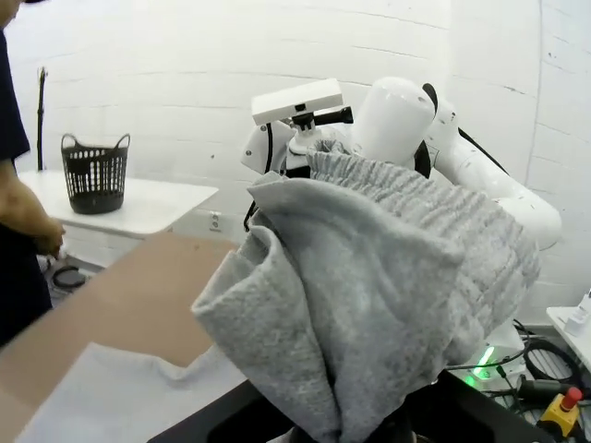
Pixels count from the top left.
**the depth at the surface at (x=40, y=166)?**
Measured from the camera, the surface at (x=40, y=166) is 144.0 centimeters away.

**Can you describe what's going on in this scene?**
A piece of grey fabric, perhaps a garment, is bunched up close to the camera, in front of a white robot arm. A person in dark clothing stands at the left edge beside a brown work surface with a pale cloth on it. Behind them, a dark basket sits on a white table against a white wall.

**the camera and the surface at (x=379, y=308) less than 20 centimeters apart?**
yes

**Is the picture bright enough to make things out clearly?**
Yes, the room is brightly lit, though the image is a little soft in places.

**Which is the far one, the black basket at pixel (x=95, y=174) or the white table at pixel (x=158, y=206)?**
Comparing the white table at pixel (x=158, y=206) and the black basket at pixel (x=95, y=174), the more distant object is the white table.

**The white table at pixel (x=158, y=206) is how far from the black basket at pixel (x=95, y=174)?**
The distance from the black basket at pixel (x=95, y=174) to the white table at pixel (x=158, y=206) is 26.1 centimeters.

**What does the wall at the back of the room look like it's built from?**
White-painted brick or block

